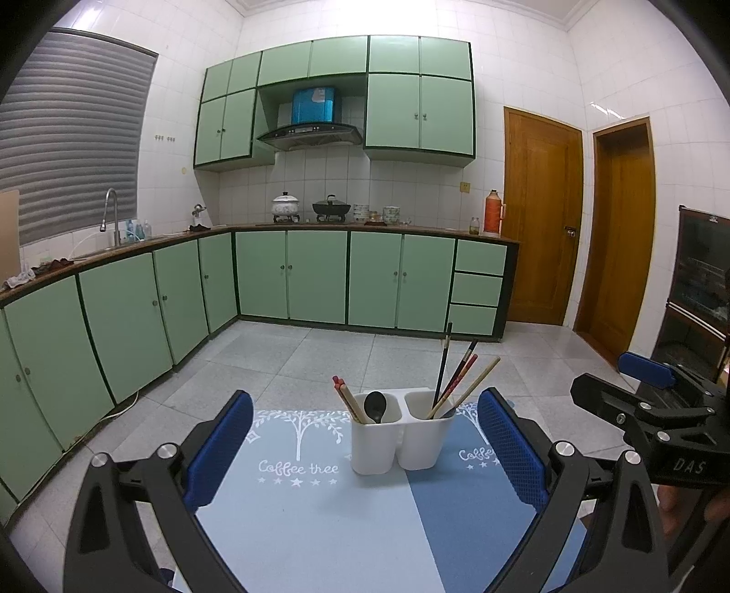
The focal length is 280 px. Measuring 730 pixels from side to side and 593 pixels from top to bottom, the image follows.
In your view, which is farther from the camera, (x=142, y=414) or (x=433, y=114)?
(x=433, y=114)

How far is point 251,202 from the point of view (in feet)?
7.911

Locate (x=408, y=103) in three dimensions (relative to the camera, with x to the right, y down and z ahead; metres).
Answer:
(0.307, -1.464, 1.569)

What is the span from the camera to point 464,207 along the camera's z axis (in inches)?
86.27

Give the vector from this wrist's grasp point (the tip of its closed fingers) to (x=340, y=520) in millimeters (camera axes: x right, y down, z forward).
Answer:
(-33, 258, 179)

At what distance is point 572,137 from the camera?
173.6cm

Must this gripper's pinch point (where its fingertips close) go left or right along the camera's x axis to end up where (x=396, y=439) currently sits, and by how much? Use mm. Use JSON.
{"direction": "right", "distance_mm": 45}

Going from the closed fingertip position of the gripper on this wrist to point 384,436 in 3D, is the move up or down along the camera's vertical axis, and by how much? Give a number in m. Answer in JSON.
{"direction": "down", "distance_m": 0.140}

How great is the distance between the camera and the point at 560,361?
1.721 m

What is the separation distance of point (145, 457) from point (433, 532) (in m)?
1.197

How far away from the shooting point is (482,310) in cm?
192.2

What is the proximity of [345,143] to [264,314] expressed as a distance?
5.358 ft

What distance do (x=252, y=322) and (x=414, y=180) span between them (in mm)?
1816

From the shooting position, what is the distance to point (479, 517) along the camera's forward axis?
30.3 centimetres

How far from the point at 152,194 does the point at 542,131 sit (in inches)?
132.64

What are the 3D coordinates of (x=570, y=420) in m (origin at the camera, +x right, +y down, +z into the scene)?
(1.105, 0.591, 1.120)

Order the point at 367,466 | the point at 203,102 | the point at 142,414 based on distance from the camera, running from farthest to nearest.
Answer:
the point at 203,102, the point at 142,414, the point at 367,466

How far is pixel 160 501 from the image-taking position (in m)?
0.046

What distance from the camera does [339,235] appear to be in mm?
1890

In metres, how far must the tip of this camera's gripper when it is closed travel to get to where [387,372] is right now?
1.526

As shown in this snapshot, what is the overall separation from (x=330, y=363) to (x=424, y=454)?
1337mm

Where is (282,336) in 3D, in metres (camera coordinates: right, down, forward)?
(-0.606, 0.191, 2.001)

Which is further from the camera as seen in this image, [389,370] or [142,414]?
[389,370]

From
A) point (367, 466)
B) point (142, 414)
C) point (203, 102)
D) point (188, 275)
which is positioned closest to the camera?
point (367, 466)

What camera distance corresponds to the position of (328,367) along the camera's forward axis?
1648 mm

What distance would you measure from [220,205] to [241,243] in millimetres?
873

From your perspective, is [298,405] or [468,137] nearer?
[298,405]
